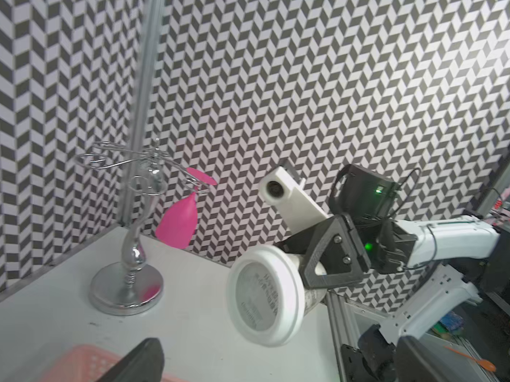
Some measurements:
[request] Which way, and how far, should the hand shift sideways to be centered on the salmon-pink basket at 85,363?
[reply] Best guess: 278 millimetres to the left.
[request] In the direction the gripper is pointing, how far off is the salmon-pink basket at 85,363?
[reply] It's 165 millimetres.
[request] In the camera on the hand, the salmon-pink basket at 85,363 is how much up or down from the gripper center line?
[reply] Approximately 283 millimetres down.
